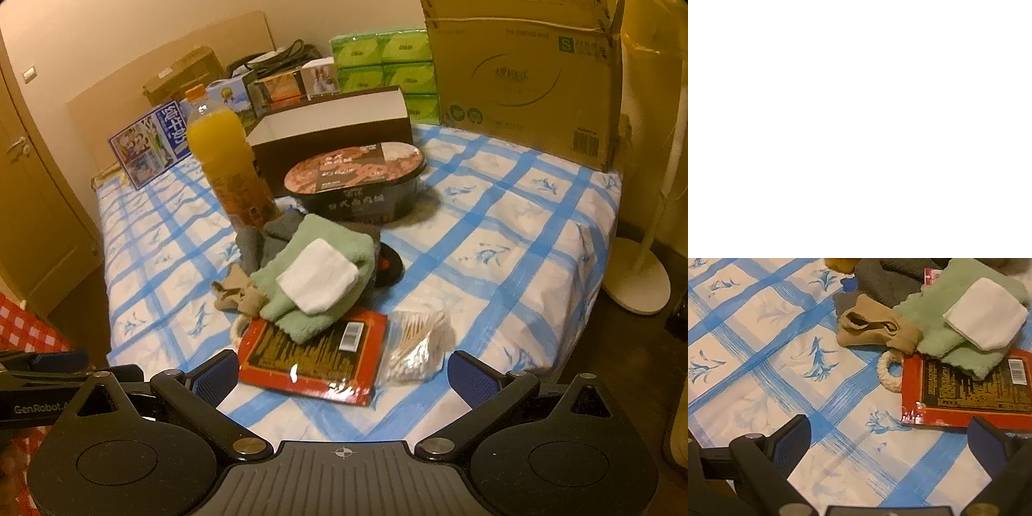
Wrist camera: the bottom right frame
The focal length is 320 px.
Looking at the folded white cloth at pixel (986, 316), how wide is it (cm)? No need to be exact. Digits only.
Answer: 7
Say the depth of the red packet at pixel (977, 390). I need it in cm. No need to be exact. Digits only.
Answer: 33
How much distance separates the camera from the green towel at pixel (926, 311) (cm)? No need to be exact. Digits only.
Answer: 37
